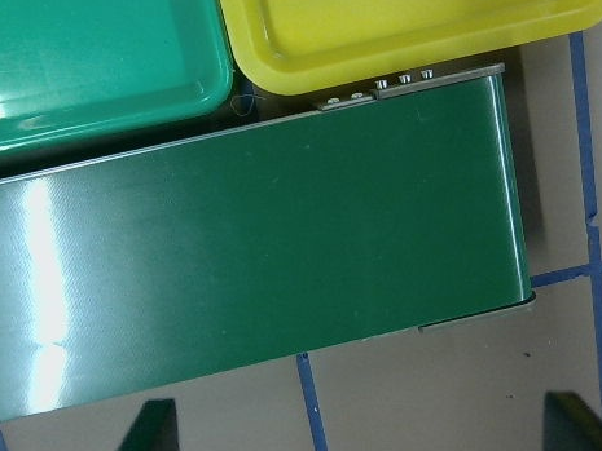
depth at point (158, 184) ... 358mm
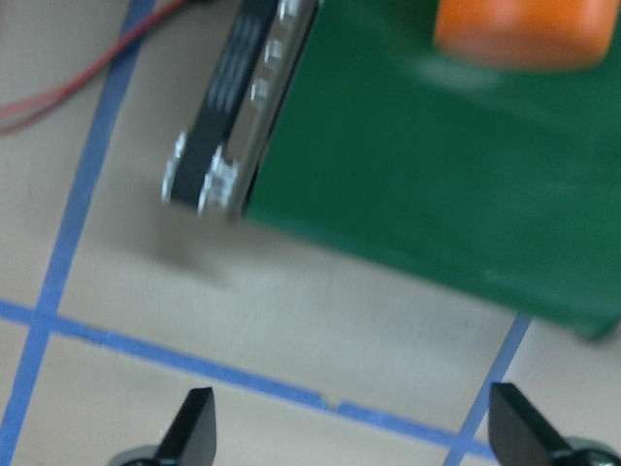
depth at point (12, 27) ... 198mm
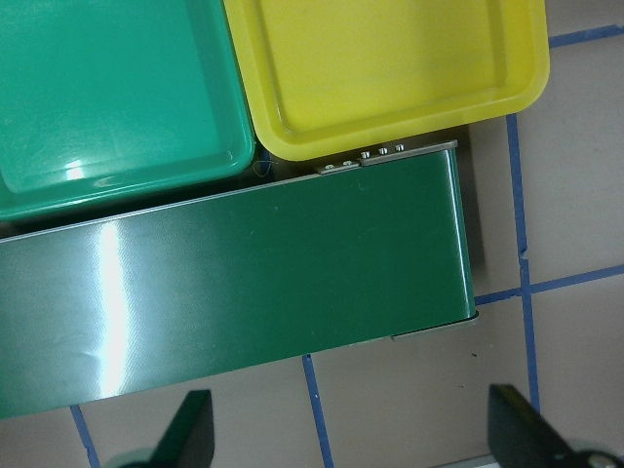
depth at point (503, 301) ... 474mm
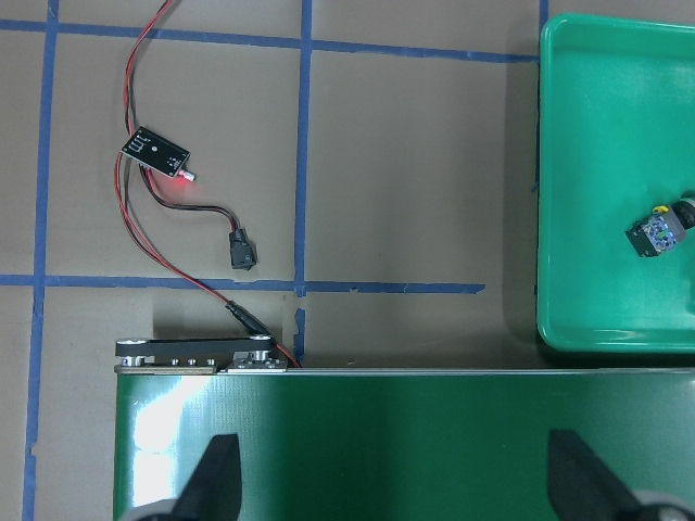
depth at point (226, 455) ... 132mm
